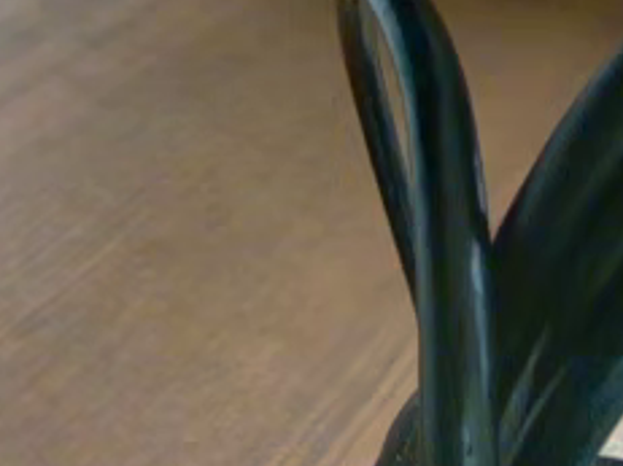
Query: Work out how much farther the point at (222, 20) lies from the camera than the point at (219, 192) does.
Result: Approximately 13.5 cm
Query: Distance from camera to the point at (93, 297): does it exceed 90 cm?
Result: Nope
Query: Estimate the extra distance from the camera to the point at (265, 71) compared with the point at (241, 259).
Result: Approximately 13.2 cm
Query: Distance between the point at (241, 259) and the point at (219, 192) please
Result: Approximately 5.8 cm
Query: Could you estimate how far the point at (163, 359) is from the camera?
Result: Approximately 47.9 cm
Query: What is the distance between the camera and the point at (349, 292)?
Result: Approximately 52.3 cm
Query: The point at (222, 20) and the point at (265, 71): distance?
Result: Approximately 7.2 cm
